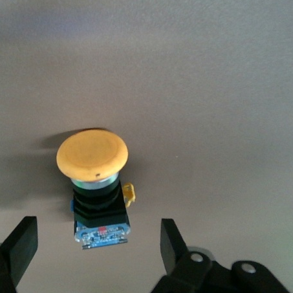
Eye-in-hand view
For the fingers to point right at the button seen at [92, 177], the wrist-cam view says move up.
